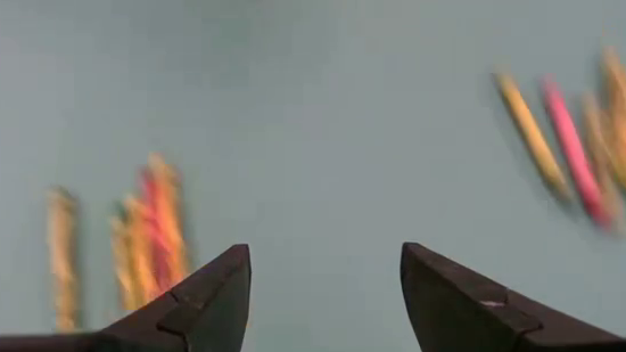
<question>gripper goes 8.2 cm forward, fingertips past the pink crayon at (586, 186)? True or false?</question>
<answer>false</answer>
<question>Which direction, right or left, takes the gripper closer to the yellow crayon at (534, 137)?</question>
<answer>right</answer>
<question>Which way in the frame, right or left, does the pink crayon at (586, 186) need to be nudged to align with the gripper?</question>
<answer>left</answer>
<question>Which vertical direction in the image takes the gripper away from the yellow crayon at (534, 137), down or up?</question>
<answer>down</answer>
